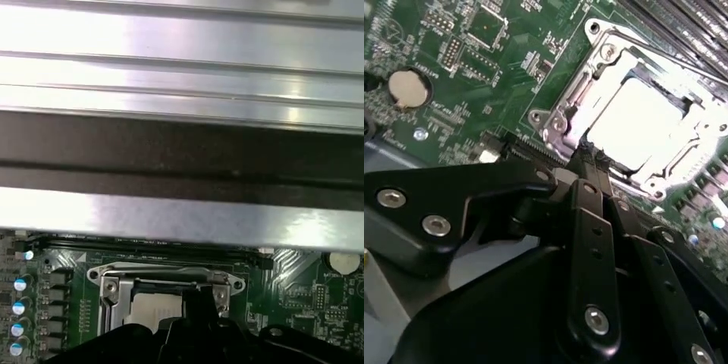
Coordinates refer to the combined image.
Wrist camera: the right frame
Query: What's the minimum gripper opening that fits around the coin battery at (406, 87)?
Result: 2.3 cm.
